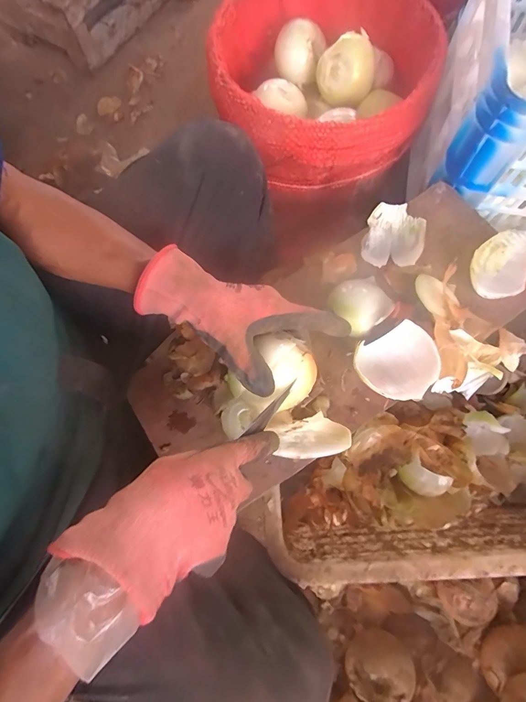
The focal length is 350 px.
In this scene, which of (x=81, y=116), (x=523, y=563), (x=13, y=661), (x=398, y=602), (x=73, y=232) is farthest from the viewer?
(x=81, y=116)

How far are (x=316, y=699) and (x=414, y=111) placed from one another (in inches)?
23.87

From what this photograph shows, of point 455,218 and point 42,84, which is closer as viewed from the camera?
point 455,218

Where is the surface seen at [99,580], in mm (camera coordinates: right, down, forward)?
(-95, 134, 206)

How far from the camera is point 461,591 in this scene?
48.7 cm

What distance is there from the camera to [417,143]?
2.093 ft

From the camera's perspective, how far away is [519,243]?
0.412 metres

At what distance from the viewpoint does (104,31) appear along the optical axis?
97.4 centimetres

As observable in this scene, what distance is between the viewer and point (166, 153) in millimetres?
353

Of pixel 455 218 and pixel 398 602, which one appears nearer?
pixel 455 218

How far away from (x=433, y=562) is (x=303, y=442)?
17.5 cm

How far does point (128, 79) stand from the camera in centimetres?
96.6

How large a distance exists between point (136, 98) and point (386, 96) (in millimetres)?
739

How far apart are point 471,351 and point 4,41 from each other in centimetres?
155.2

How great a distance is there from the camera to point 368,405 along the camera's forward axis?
39.1 centimetres

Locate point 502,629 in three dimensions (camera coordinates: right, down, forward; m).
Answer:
(0.330, 0.383, 0.484)

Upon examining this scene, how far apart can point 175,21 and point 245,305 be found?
1.195 m

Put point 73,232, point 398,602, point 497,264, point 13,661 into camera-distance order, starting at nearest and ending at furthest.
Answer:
point 13,661 → point 73,232 → point 497,264 → point 398,602

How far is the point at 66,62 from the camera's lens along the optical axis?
3.291 feet

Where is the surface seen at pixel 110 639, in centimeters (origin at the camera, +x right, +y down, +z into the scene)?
(-8.8, 16.6, 20.4)

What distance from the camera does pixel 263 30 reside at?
22.07 inches

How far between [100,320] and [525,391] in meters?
0.707

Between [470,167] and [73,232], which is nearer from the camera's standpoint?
[73,232]
